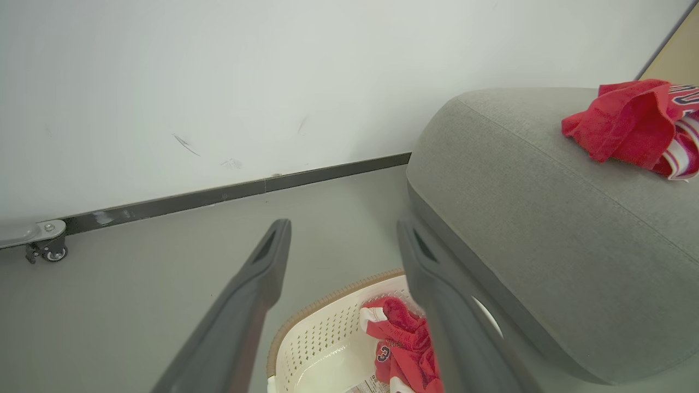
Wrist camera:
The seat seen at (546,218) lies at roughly 38 cm from the camera.
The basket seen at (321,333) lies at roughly 38 cm from the camera.
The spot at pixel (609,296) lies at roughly 33 cm from the camera.
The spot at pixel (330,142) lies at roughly 69 cm from the camera.
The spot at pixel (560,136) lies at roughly 40 cm from the camera.
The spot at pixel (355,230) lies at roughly 64 cm from the camera.
